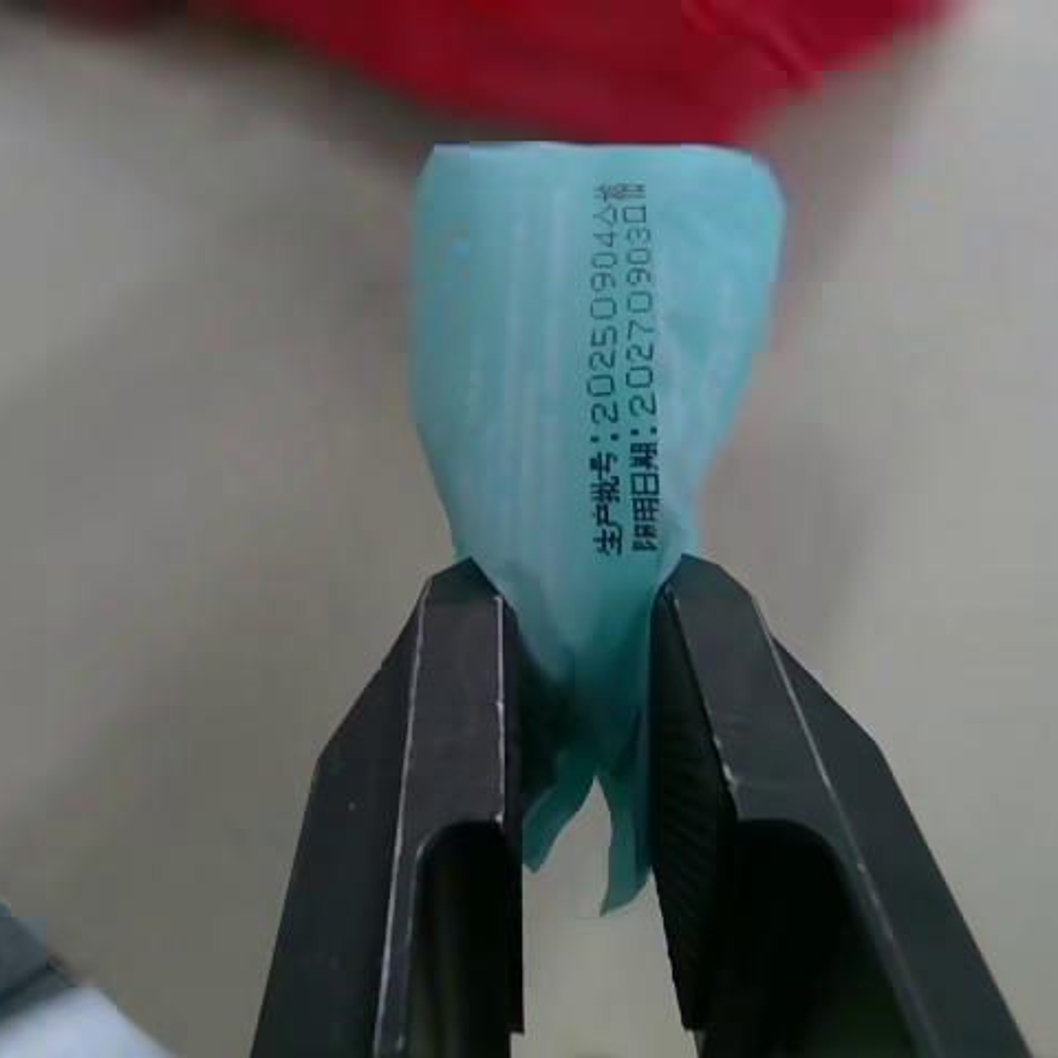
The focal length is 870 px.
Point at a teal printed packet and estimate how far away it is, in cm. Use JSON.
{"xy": [598, 311], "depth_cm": 8.9}
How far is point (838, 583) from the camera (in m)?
0.157
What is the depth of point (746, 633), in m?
0.071
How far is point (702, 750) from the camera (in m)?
0.064
